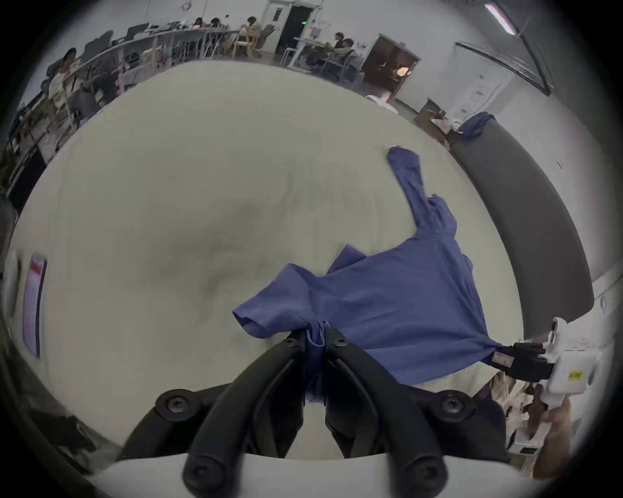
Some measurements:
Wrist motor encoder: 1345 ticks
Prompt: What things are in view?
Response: A garment on a large covered table, a phone, two grippers, a long grey cushion-like object, and people at desks in the background.

Prompt: Find the depth of point (x=354, y=320).
Response: ~16.8 cm.

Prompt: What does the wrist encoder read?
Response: 1345 ticks.

Prompt: Point (x=189, y=311) vs point (x=192, y=155), which is nearer the lens?
Response: Point (x=189, y=311).

Prompt: What's the camera's distance to the shirt @ (x=398, y=302)?
Response: ~19.0 cm.

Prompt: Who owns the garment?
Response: Can't tell from the photo.

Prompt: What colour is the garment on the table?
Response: It is blue.

Prompt: For the log: distance between the shirt @ (x=398, y=302) and point (x=304, y=190)?
Response: ~21.2 cm.

